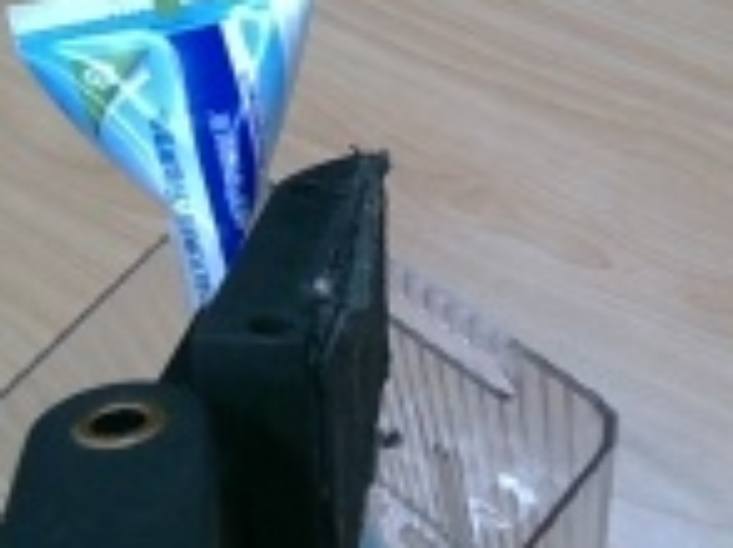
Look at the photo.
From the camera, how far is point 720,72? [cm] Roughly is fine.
40cm.
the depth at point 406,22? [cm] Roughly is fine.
46cm.
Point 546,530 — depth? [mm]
185mm.
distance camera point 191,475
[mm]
68mm.
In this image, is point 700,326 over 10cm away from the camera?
Yes.
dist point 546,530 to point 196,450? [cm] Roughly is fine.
13cm.
